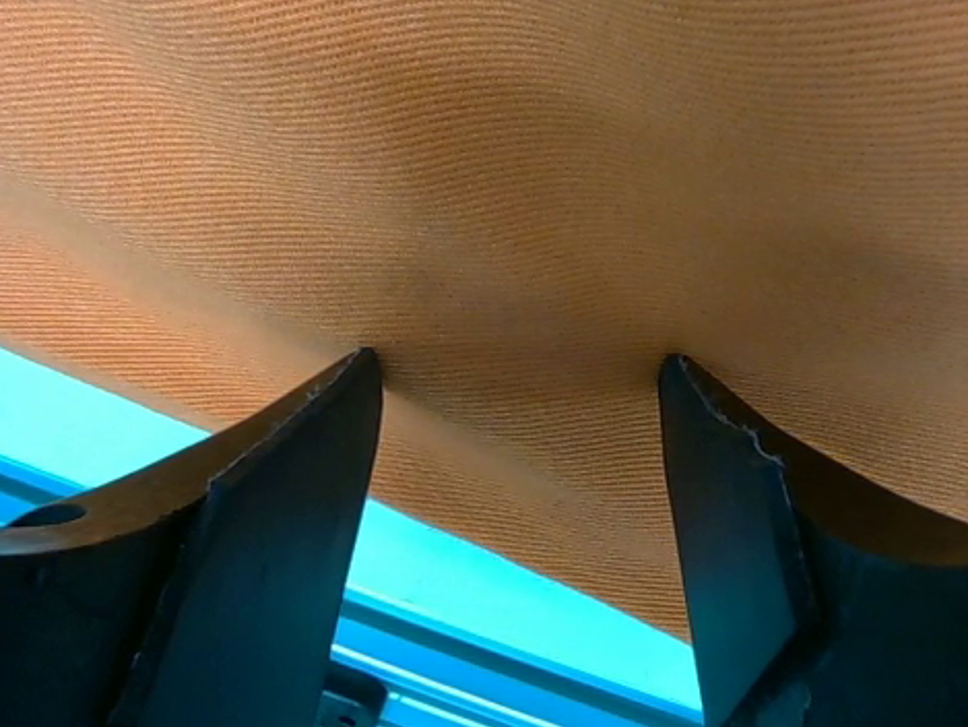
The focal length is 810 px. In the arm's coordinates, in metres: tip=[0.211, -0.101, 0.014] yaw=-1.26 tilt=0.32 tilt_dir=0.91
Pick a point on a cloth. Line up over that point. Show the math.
Cloth: at (519, 85)
Going straight down, the gripper lands at: (524, 359)
Gap right in the picture ≈ 0.001 m
Gap up in the picture ≈ 0.054 m
Picture right, in the arm's axes = (cos(yaw), sin(yaw)) = (cos(-1.26), sin(-1.26)) = (0.306, -0.952)
Picture up, in the arm's axes = (-sin(yaw), cos(yaw)) = (0.952, 0.306)
Move = gap right * picture right + gap up * picture up = 0.001 * (0.306, -0.952) + 0.054 * (0.952, 0.306) = (0.052, 0.016) m
New position = tip + move = (0.211, -0.101) + (0.052, 0.016) = (0.263, -0.085) m
Distance to move = sqrt(0.052^2 + 0.016^2) = 0.054 m
Lined up before moving (within 0.02 m)? 0.054 >= 0.02, so no
